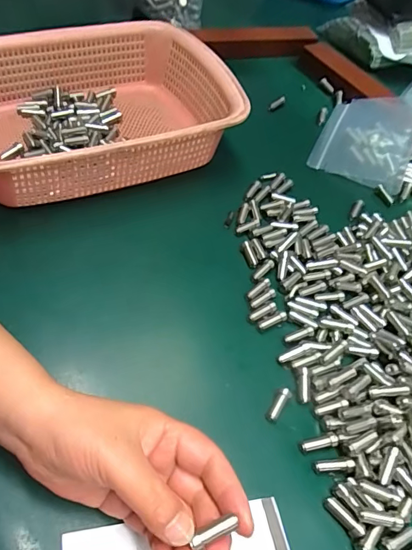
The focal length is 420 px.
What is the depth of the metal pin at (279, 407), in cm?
32.2
